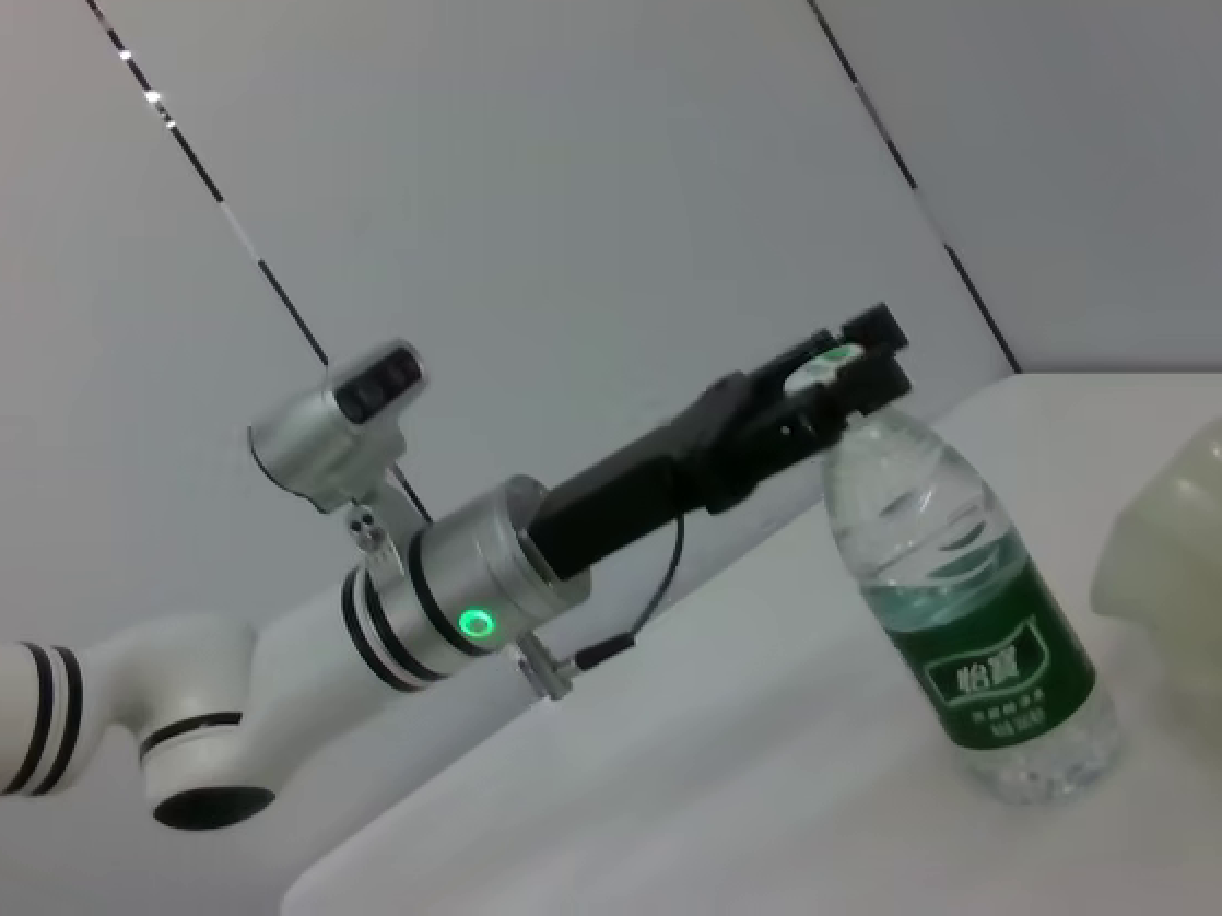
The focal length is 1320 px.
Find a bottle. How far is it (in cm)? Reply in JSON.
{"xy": [958, 611], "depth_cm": 46.5}
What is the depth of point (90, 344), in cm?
80.0
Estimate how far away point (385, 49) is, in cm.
83.0
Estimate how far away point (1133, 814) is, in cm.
45.6
